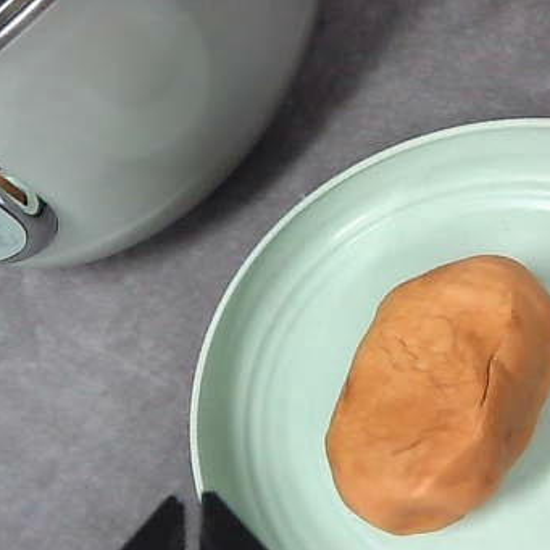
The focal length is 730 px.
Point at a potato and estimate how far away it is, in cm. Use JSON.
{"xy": [454, 371], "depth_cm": 20.7}
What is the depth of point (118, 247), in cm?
32.4
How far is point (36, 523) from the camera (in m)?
0.325
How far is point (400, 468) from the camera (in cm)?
20.6
